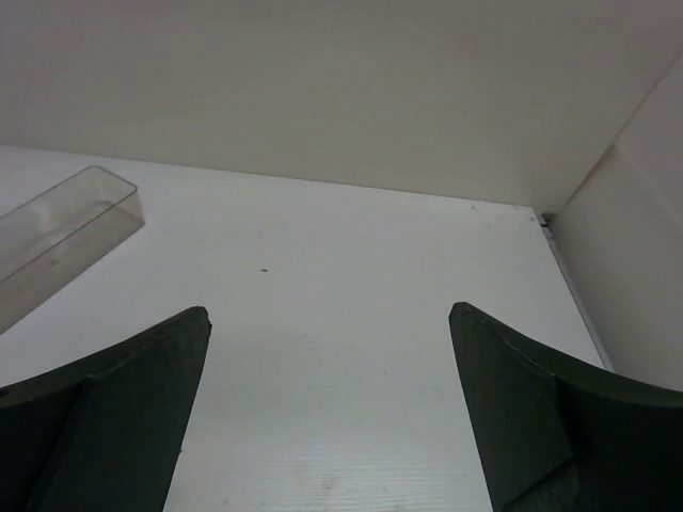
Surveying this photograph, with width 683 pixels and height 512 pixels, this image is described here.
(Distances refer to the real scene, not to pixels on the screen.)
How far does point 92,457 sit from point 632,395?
9.7 centimetres

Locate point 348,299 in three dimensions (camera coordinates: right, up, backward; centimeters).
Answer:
(0.6, -5.0, -53.0)

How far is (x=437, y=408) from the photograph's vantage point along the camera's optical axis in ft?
1.486

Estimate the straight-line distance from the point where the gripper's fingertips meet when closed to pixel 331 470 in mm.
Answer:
304

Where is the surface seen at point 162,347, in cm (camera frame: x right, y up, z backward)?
(-4.8, -2.3, -11.2)

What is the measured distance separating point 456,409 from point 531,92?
42.0 centimetres

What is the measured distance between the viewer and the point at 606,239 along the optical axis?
2.053 feet

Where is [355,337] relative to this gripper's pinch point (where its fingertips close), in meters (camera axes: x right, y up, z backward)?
(0.020, -0.073, -0.346)

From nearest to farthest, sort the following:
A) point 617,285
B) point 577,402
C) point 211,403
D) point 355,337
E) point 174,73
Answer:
point 577,402 → point 211,403 → point 355,337 → point 174,73 → point 617,285

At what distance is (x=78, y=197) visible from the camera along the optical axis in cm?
53.6

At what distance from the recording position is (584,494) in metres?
0.069

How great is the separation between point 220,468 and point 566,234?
2.103 ft

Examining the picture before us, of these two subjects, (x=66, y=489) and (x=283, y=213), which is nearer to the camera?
(x=66, y=489)

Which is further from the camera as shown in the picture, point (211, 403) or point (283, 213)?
point (283, 213)

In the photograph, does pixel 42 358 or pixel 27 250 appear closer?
pixel 42 358

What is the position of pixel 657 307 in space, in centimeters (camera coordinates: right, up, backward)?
(40.0, -6.2, -53.0)

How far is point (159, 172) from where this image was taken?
62.9 cm

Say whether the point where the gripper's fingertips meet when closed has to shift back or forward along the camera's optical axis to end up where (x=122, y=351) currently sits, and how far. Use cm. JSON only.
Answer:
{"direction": "back", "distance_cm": 4.9}

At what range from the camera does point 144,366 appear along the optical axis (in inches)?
4.01

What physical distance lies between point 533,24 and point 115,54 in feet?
1.663

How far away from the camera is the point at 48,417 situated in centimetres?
7.0

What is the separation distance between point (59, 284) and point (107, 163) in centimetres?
23.1

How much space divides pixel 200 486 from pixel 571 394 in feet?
1.260

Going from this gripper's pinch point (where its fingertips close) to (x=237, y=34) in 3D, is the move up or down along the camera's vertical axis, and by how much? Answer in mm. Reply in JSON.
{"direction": "up", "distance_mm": 287}

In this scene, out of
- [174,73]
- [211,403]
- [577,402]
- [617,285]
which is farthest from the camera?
[617,285]

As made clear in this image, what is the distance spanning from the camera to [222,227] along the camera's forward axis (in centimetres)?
57.6

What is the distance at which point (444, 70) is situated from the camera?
1.758 ft
